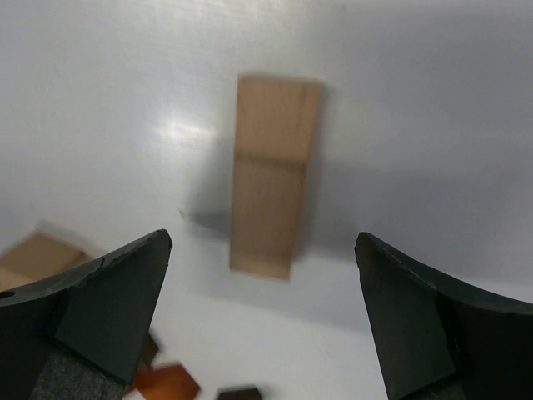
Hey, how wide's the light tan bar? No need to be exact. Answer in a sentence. My estimate is 1 in.
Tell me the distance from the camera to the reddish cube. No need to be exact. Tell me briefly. Estimated at 8 in.
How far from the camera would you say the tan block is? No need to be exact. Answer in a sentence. I'd estimate 7 in.
